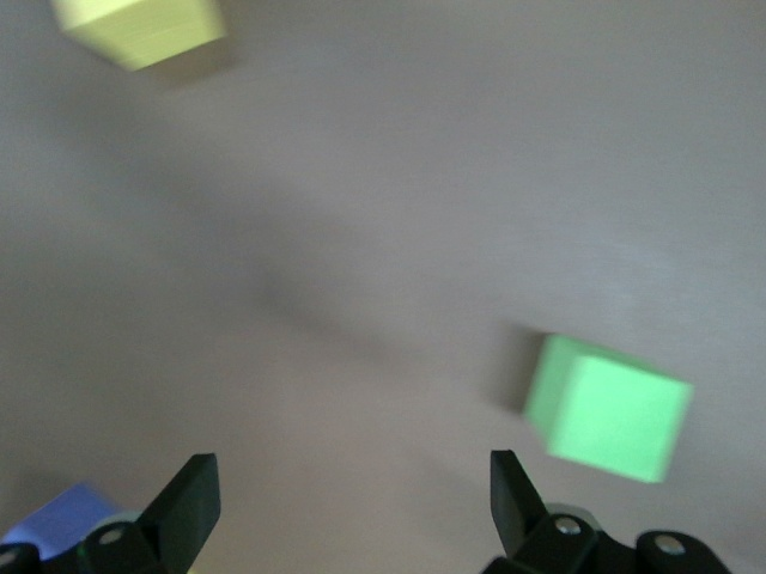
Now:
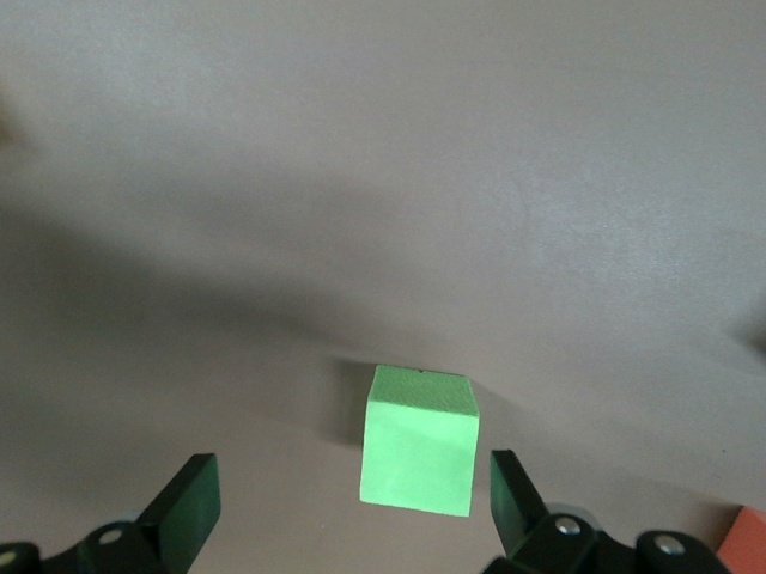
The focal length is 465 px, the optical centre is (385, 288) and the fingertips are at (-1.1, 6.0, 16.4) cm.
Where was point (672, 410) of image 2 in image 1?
out of view
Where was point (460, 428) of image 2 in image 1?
[664, 394]
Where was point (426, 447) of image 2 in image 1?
[627, 408]
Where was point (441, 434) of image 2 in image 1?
[641, 397]
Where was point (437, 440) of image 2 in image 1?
[637, 403]
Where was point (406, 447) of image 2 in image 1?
[610, 405]
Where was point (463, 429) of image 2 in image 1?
[667, 395]
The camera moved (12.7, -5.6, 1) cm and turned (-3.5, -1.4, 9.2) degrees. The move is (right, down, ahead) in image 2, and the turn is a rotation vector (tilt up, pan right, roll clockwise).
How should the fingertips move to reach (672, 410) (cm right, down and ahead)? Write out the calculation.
In image 1: out of view, so can't triangulate
Estimated depth ≈ 29.0 cm
Right of the camera ≈ 18.1 cm
Down from the camera ≈ 7.7 cm
Offset = (right, down, depth) − fingertips = (18.1, 7.7, 29.0) − (-1.1, 6.0, 16.4) = (19.2, 1.7, 12.6) cm
If I closed now, would that point be between the fingertips? no
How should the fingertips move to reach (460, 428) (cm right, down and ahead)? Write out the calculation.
In image 1: (664, 394)
Lens distortion: small
Without the rotation = (664, 394) rotated by (3.5, 1.4, -9.2) degrees = (688, 319)
Shift in x = 688 − 460 = 228 px
Pixels from centre = 688 − 385 = 303 px
Depth = (focal length × move right − pixels from centre × move ahead) ÷ shift = (465 × 12.7 − 303 × 1) ÷ 228 = (5905.5 − 303) ÷ 228 = 5602.5 ÷ 228 = 24.6 cm
Right of the camera = (x − centre x) × depth ÷ focal length = (460 − 385) × 24.6 ÷ 465 = 4.0 cm
Down from the camera = (y − centre y) × depth ÷ focal length = (428 − 288) × 24.6 ÷ 465 = 7.4 cm
Offset = (right, down, depth) − fingertips = (4.0, 7.4, 24.6) − (-1.1, 6.0, 16.4) = (5.1, 1.4, 8.2) cm
If I closed now, would that point be between the fingertips? no
